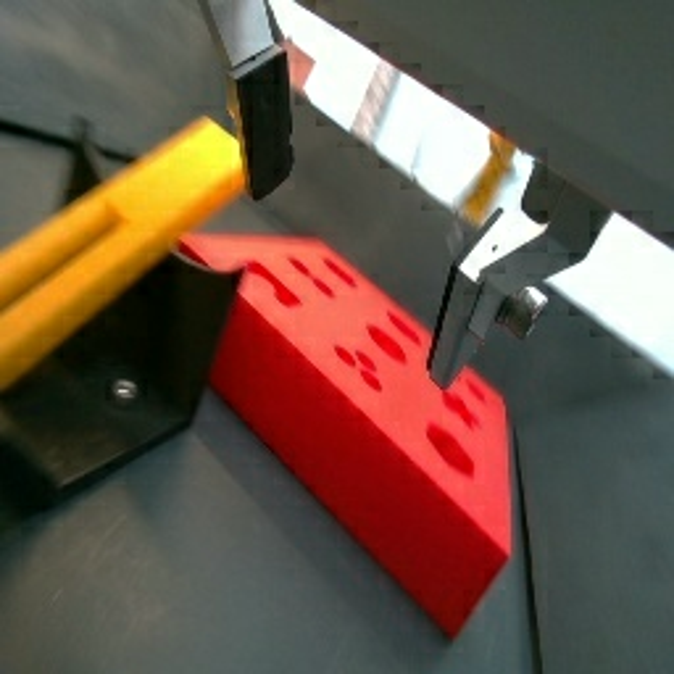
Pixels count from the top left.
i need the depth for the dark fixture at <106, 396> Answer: About 0.194 m.
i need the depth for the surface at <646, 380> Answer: About 0.509 m.
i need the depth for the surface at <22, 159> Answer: About 0.332 m.
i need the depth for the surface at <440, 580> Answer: About 0.213 m.
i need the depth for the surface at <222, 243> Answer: About 0.285 m.
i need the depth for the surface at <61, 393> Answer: About 0.181 m.
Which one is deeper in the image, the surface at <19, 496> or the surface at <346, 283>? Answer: The surface at <346, 283>.
